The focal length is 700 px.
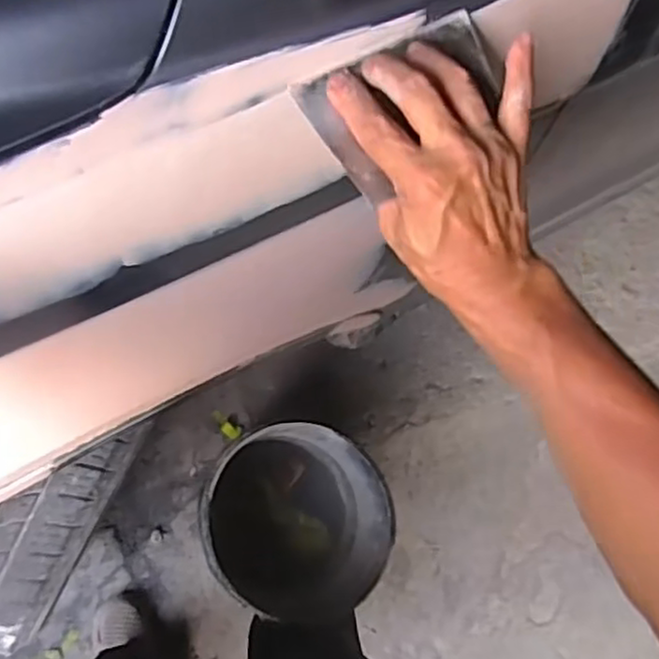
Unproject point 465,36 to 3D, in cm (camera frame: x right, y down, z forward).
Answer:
(7.5, -17.6, 46.9)

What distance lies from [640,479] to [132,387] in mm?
342

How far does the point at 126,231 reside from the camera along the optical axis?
43.2 cm

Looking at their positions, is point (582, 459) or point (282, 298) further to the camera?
point (282, 298)

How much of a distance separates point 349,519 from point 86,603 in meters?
0.520

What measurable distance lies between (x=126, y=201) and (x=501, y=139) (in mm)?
217

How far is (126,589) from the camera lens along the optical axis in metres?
1.237

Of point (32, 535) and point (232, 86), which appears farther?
point (32, 535)

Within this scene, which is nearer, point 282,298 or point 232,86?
point 232,86

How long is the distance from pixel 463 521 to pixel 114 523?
0.699m

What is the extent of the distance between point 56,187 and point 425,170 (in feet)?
0.674

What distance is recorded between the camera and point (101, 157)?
397 mm

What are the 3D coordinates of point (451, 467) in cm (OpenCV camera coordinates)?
(22.9, 28.8, 147.5)

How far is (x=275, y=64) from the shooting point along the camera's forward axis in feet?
1.391

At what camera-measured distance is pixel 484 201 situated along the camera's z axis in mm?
415

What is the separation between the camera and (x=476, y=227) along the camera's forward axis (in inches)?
16.42

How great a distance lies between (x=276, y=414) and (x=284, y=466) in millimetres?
172

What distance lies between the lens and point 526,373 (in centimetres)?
41.4

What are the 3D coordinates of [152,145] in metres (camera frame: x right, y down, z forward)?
(-0.109, -0.108, 0.410)

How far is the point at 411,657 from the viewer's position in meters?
1.324

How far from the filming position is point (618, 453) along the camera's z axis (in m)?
0.394
